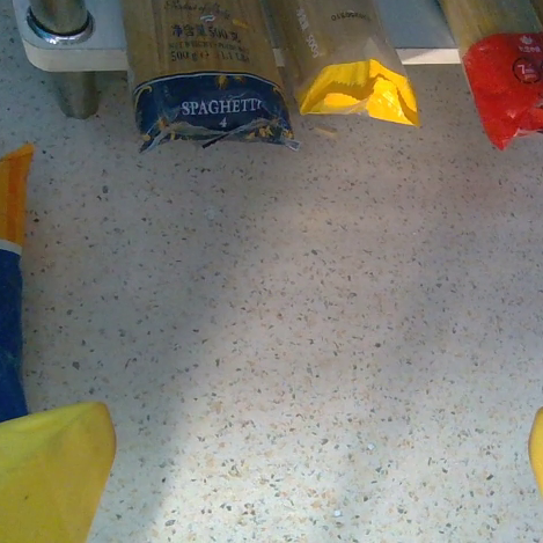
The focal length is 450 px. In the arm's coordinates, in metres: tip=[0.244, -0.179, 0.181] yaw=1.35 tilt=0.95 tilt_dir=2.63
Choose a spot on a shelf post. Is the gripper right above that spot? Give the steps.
Shelf post: pixel (59, 16)
Going straight down, the gripper lands at: (203, 449)
Offset right in the picture ≈ -0.101 m
Offset up in the picture ≈ 0.193 m
Picture right, in the arm's axes = (cos(yaw), sin(yaw)) = (cos(1.35), sin(1.35)) = (0.219, 0.976)
Picture up, in the arm's axes = (-sin(yaw), cos(yaw)) = (-0.976, 0.219)
Move = offset right × picture right + offset up × picture up = -0.101 × (0.219, 0.976) + 0.193 × (-0.976, 0.219) = (-0.210, -0.056) m
New position = tip + move = (0.244, -0.179) + (-0.210, -0.056) = (0.034, -0.235) m
Length of the move = √((-0.210)² + (-0.056)²) = 0.217 m
Lined up (within 0.02 m)? 0.217 ≥ 0.02, so no
